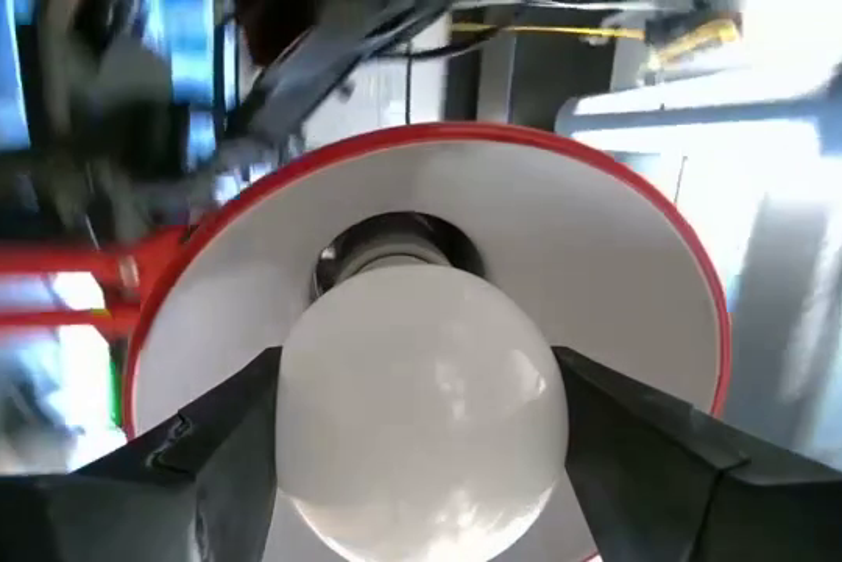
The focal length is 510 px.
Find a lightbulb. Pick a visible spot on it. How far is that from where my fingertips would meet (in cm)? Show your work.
Where the fingertips would meet: at (424, 368), depth ≈ 10.9 cm
Lightbulb: at (421, 430), depth ≈ 8.6 cm
Ahead = object depth - fingertip depth = 8.6 - 10.9 = -2.3 cm
Right of the fingertips ≈ -0.3 cm
Down from the fingertips ≈ 0.7 cm
Total distance = √(ahead² + right² + down²) = √((-2.3)² + (-0.3)² + 0.7²) = 2.4 cm
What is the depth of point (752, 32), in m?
2.108
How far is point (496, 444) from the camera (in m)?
0.086
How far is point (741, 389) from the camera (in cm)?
168.0
